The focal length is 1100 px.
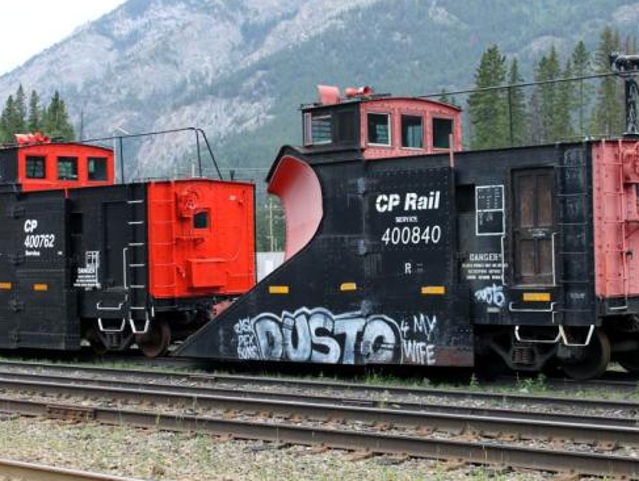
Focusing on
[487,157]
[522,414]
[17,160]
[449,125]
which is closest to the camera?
[522,414]

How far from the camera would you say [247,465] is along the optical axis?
1030cm

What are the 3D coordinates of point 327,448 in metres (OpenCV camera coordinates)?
(0.08, 2.08, 10.99)

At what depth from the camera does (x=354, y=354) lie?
16.4 meters

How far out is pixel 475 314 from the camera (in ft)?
50.0

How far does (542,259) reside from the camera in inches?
581

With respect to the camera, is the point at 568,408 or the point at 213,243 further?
the point at 213,243

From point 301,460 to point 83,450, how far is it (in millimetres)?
2383

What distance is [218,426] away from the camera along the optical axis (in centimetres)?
1195

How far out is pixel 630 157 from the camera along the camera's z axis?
14.6m

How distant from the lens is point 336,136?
16.9 meters

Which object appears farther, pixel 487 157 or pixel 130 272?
pixel 130 272

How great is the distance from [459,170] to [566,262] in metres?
2.08

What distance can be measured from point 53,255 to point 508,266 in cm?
945

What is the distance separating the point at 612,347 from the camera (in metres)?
15.8

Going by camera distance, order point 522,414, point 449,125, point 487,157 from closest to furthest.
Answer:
point 522,414, point 487,157, point 449,125

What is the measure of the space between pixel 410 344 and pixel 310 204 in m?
2.93

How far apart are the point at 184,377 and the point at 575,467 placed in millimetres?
8666

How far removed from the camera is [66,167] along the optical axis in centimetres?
2263

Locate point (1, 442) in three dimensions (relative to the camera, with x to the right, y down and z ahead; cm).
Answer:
(-344, 218, 1184)

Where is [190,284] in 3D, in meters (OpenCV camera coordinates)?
(-2.32, 0.79, 19.78)

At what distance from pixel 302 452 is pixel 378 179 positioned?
6344 millimetres
